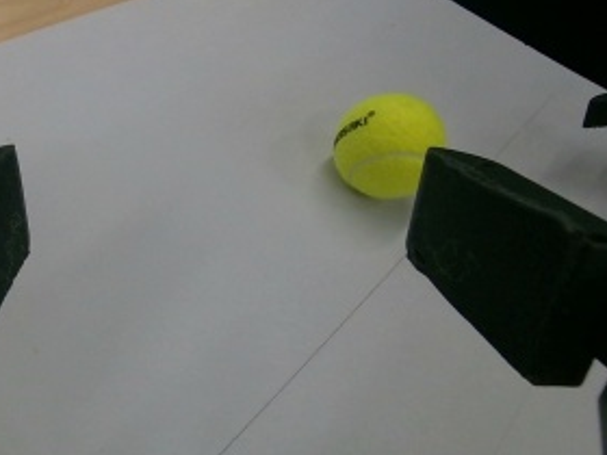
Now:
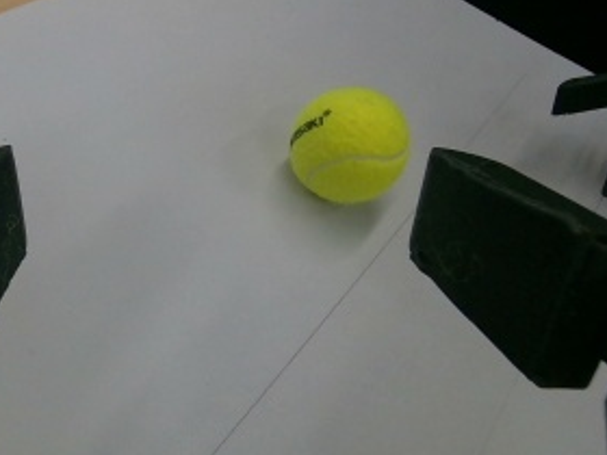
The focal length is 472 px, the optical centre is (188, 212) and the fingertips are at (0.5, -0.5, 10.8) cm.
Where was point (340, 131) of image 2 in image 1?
[384, 130]
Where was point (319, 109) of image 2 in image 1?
[364, 111]
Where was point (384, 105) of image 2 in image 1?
[423, 108]
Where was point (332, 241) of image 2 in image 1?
[367, 235]
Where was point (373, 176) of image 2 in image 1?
[413, 172]
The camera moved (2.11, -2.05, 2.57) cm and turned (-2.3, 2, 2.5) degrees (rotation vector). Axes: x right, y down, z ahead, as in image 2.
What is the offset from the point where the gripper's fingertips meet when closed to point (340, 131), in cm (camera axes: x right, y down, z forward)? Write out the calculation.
Match in image 1: (384, 130)
Lens distortion: small
With the camera's turn undone = (384, 130) rotated by (2.3, -2, -2.5) degrees = (362, 103)
Shift in y = 103 - 131 = -28 px
Pixels from centre = 103 - 212 = -109 px
Depth = (focal length * move down - pixels from centre * move ahead) / shift = (472 * (-2.05) - (-109) * 2.57) / (-28) = (-967.6 - (-280.13)) / (-28) = -687.47 / (-28) = 24.6 cm
Right of the camera = (x - centre x) * depth / focal length = (340 - 188) * 24.6 / 472 = 7.9 cm
Down from the camera = (y - centre y) * depth / focal length = (131 - 212) * 24.6 / 472 = -4.2 cm
Offset = (right, down, depth) - fingertips = (7.9, -4.2, 24.6) - (0.5, -0.5, 10.8) = (7.4, -3.7, 13.8) cm
Would the fingertips close on that exact spot? no
